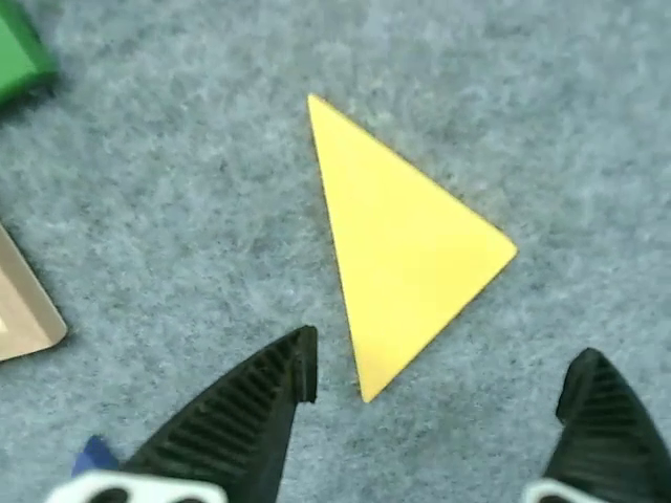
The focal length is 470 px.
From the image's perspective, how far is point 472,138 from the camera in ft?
0.40

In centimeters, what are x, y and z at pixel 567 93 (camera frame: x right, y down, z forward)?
(5.4, -3.9, 11.7)

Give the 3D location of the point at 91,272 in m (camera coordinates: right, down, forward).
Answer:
(-0.077, 0.006, 0.143)

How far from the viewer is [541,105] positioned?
11.8 cm

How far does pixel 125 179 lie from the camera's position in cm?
13.0

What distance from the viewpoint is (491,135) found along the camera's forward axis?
12.1cm

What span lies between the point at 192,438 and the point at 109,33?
0.318 ft

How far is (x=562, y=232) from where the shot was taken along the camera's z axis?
5.18 inches

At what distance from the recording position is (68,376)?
0.16 m

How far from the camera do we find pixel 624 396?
0.09 m

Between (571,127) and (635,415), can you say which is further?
(571,127)

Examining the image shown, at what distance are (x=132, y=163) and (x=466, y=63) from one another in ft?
0.30

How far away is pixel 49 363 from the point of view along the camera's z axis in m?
0.16

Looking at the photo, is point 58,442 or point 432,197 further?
point 58,442

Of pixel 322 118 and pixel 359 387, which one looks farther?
pixel 359 387

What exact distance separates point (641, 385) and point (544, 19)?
0.12 metres

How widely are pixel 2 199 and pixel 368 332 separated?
0.364 feet

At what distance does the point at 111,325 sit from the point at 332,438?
8.2 centimetres

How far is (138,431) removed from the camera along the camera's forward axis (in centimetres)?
16.8

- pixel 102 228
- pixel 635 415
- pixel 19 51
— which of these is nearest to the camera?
pixel 635 415

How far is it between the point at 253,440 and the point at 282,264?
0.06 m

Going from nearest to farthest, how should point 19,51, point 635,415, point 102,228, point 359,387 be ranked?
point 635,415 → point 19,51 → point 102,228 → point 359,387

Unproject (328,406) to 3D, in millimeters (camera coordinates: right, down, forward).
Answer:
(-6, 52, 160)
